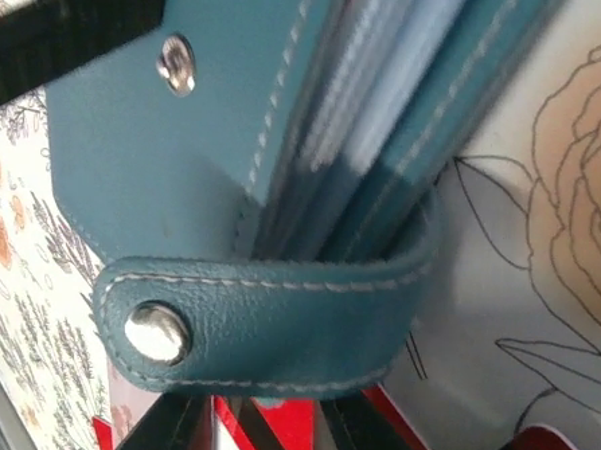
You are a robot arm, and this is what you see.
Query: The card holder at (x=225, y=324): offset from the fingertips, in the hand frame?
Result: About 0.006 m to the left, 0.026 m up and 0.012 m back.
